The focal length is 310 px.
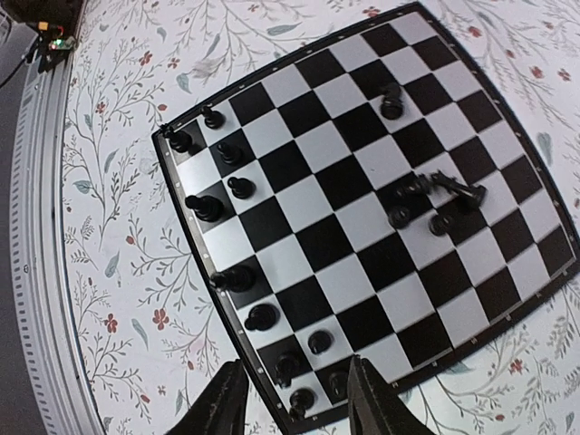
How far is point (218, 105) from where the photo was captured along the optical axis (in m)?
0.245

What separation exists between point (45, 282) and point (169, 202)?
0.201 m

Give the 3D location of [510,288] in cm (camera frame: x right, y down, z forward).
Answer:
(15.9, 5.3, 18.2)

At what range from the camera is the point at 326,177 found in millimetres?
218

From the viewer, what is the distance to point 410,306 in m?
0.194

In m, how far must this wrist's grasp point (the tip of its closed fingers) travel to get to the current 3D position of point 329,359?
0.119

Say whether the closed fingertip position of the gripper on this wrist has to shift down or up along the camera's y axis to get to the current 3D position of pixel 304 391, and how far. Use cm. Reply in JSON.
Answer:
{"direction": "down", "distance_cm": 7.4}

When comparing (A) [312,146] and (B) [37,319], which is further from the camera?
(B) [37,319]

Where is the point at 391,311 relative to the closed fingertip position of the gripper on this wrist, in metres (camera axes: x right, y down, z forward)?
(0.067, 0.013, 0.103)

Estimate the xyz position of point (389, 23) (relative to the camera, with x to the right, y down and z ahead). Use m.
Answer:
(0.087, -0.171, 0.229)

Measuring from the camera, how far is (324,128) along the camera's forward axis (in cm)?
22.4

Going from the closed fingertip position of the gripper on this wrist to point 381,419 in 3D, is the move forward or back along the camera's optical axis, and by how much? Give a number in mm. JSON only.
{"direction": "back", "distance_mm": 33}

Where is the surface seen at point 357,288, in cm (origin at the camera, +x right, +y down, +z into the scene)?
(4.5, 5.0, 20.3)

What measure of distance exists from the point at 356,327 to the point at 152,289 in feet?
0.573

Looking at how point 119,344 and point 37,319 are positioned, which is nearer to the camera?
point 119,344

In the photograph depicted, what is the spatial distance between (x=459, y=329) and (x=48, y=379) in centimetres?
43.5

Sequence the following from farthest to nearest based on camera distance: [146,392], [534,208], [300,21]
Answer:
[300,21] > [146,392] > [534,208]

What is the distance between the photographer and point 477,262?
0.189 meters

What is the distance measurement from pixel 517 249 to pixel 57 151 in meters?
0.481

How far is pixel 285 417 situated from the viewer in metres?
0.197

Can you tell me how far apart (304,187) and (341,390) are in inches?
5.82

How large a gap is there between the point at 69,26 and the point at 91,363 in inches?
18.89

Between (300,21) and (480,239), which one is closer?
(480,239)

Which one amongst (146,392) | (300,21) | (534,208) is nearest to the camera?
(534,208)

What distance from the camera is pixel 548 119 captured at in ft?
0.674

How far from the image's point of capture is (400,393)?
186 mm

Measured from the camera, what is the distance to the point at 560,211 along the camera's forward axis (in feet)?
0.590
